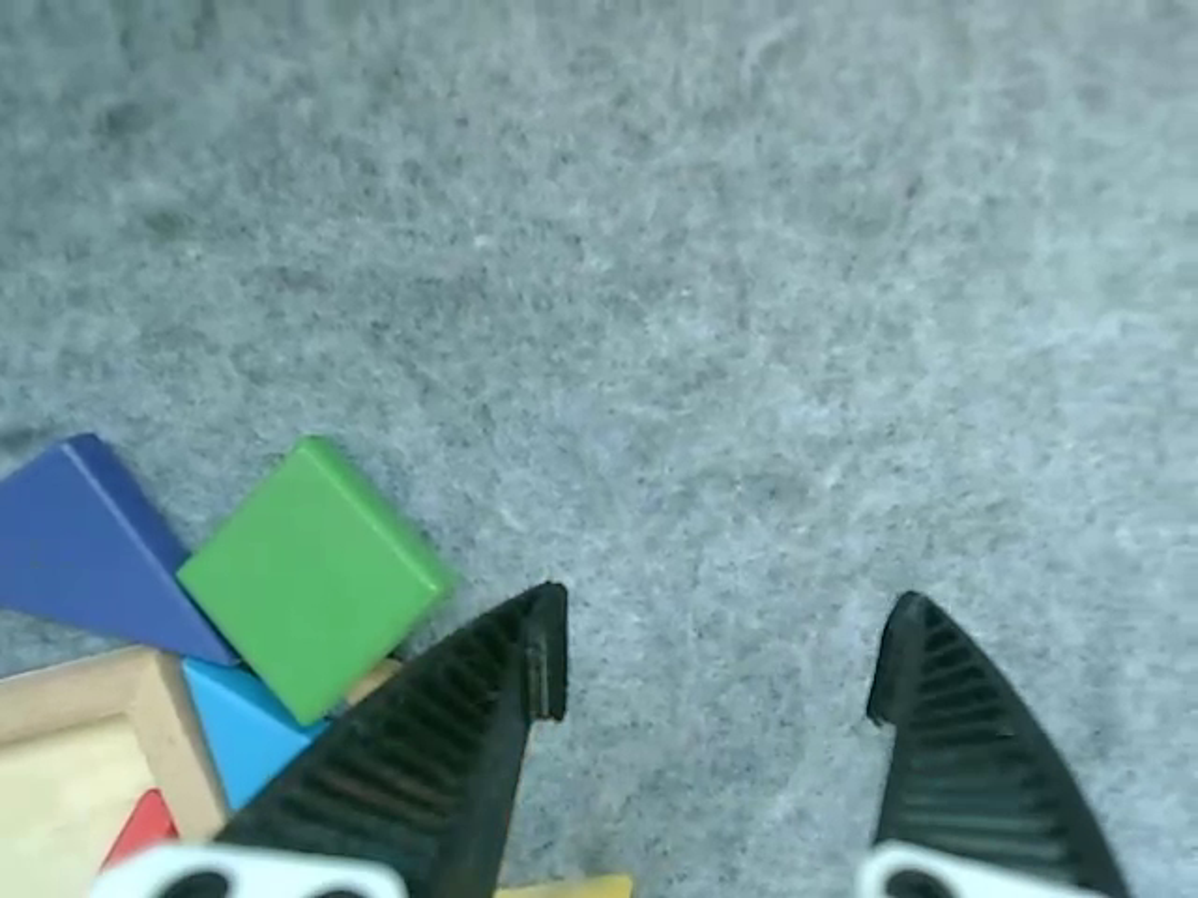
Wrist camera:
**Question:** If I add a logo on one half, which half makes it overlap the light blue triangle, left or right?
**Answer:** left

**Question:** In pixel coordinates with the origin at the top-left and y increasing downward, which has the smaller y value: the green square or the light blue triangle?
**Answer:** the green square

**Question:** If a horizontal line swept down the image from its top edge, which would it touch first, the green square or the light blue triangle?
**Answer:** the green square

**Question:** If this photo were printed as a transparency, would the light blue triangle appear on the right or left when viewed face-down?
**Answer:** right

